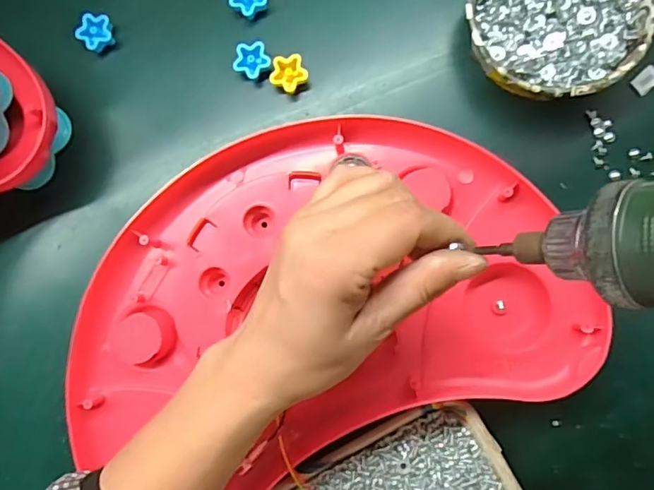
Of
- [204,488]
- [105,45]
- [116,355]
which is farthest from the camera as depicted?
[105,45]

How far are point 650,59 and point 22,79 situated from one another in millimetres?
429

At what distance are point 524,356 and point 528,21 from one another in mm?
220

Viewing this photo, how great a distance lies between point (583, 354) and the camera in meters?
0.315

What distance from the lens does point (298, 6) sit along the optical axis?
39.4 cm

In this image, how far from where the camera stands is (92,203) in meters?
0.403

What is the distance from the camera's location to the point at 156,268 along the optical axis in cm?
35.5

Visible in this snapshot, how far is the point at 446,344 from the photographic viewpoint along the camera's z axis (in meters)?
0.338

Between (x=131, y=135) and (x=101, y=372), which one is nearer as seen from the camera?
(x=101, y=372)

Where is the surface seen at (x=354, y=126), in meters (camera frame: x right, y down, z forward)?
(0.018, -0.077, 0.340)

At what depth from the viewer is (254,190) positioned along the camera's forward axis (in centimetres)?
35.4

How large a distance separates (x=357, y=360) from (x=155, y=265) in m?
0.179

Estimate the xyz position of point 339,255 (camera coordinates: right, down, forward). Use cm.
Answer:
(0.5, 0.4, 21.2)

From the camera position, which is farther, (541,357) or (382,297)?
(541,357)

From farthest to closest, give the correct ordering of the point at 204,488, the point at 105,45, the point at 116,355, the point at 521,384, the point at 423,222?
the point at 105,45 → the point at 116,355 → the point at 521,384 → the point at 204,488 → the point at 423,222

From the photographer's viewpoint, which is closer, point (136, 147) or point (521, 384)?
point (521, 384)

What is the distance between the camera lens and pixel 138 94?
400 mm

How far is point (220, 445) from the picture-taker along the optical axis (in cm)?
24.6

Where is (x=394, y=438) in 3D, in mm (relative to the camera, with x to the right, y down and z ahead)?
(45, 130, 351)

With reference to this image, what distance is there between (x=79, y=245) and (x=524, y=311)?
12.90 inches

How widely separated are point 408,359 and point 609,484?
0.537 feet

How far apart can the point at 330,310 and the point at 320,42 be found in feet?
0.820

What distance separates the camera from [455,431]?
351mm
